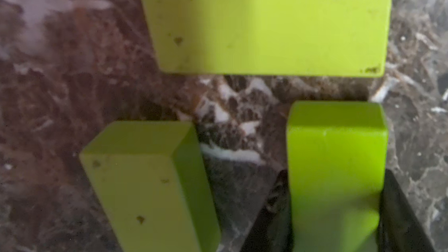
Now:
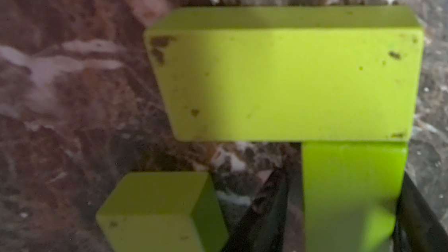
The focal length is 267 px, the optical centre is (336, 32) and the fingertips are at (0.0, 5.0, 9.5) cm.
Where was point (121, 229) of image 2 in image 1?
[104, 169]
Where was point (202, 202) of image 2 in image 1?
[184, 147]
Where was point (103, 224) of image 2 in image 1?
[87, 164]
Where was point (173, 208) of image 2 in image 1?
[155, 149]
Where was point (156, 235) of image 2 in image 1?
[138, 178]
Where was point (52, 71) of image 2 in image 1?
[43, 10]
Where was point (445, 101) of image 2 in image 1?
[421, 51]
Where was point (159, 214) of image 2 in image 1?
[142, 154]
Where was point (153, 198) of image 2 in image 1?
[136, 141]
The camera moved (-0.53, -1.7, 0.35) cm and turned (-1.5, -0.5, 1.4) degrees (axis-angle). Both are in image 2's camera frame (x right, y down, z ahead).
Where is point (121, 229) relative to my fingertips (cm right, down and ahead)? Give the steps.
Match in image 1: (104, 169)
Lens distortion: small
Without the rotation = (104, 169) rotated by (1.5, 0.5, -1.4) degrees = (114, 165)
Disparity in y = 165 − 229 = -64 px
Pixels from centre = 165 − 32 = 133 px
Depth = (focal length × move down − pixels from centre × move ahead) / disparity = (267 × (-1.7) − 133 × 0.35) / (-64) = (-453.9 − 46.55) / (-64) = -500.45 / (-64) = 7.8 cm
Right of the camera ≈ -6.3 cm
Down from the camera ≈ 5.4 cm
Offset = (right, down, depth) − fingertips = (-6.3, 5.4, 7.8) − (0.0, 5.0, 9.5) = (-6.3, 0.4, -1.7) cm
Is that point where the fingertips would close? no
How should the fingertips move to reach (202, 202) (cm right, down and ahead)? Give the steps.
Match in image 1: (184, 147)
Lens distortion: small
Without the rotation = (184, 147) rotated by (1.5, 0.5, -1.4) degrees = (191, 142)
Disparity in y = 142 − 202 = -60 px
Pixels from centre = 142 − 32 = 110 px
Depth = (focal length × move down − pixels from centre × move ahead) / disparity = (267 × (-1.7) − 110 × 0.35) / (-60) = (-453.9 − 38.5) / (-60) = -492.4 / (-60) = 8.2 cm
Right of the camera ≈ -4.1 cm
Down from the camera ≈ 4.9 cm
Offset = (right, down, depth) − fingertips = (-4.1, 4.9, 8.2) − (0.0, 5.0, 9.5) = (-4.1, -0.1, -1.3) cm
Is that point where the fingertips would close? maybe
